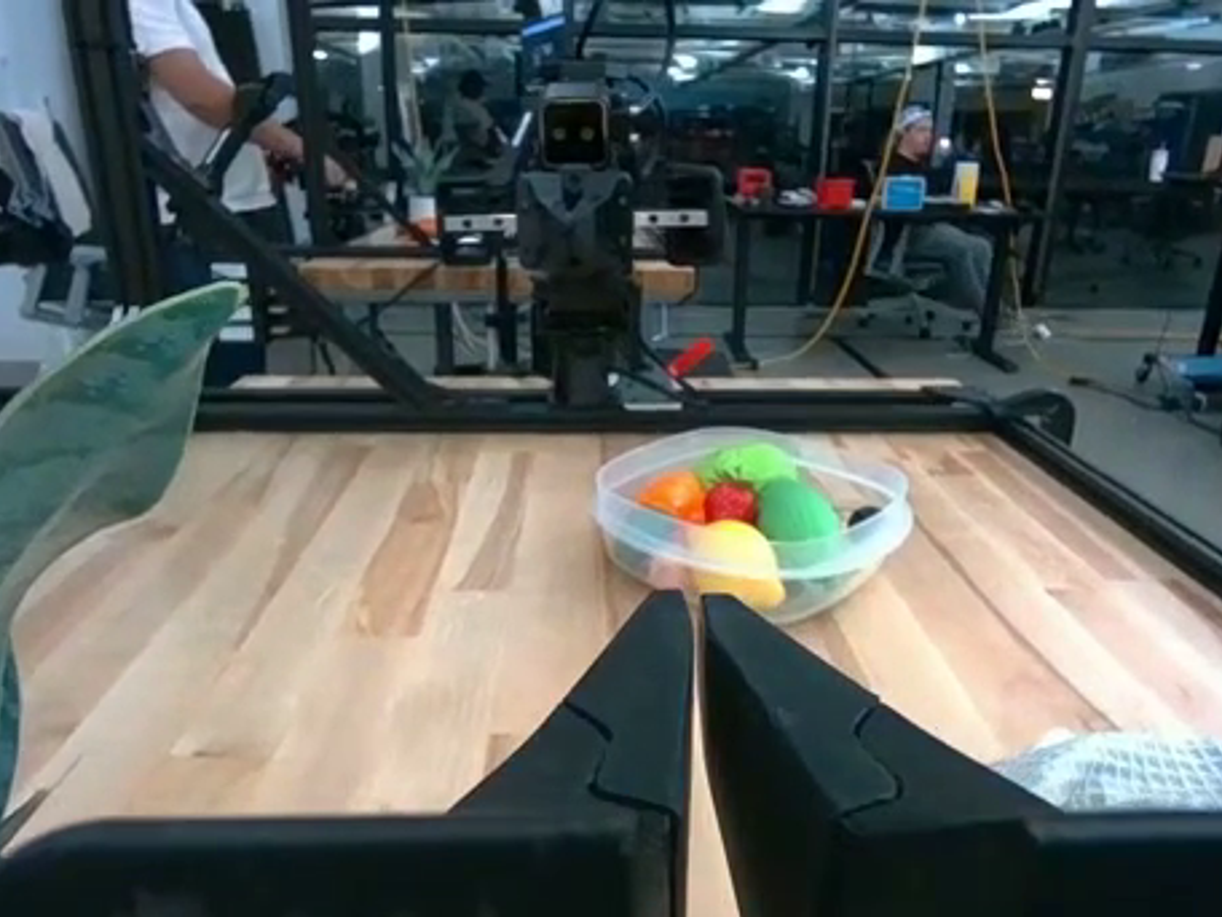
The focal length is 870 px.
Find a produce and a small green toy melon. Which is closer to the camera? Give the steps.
Produce: pixel (738, 561), depth ≈ 44.1 cm
Small green toy melon: pixel (751, 465), depth ≈ 53.7 cm
Comparison: 44.1 < 53.7
Closer: produce
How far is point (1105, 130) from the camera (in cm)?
429.3
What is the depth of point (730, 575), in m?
0.44
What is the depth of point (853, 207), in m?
3.90
